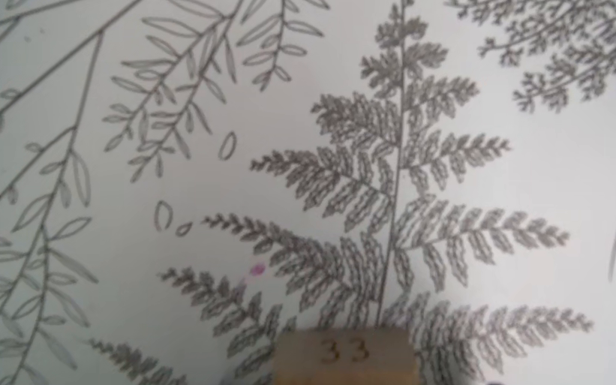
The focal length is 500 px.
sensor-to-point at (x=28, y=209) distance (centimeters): 9.5
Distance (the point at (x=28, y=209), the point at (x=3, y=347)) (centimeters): 2.5
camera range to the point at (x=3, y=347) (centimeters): 10.1
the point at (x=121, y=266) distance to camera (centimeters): 9.8
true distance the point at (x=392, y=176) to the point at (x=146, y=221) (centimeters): 4.5
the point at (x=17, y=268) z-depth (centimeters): 9.8
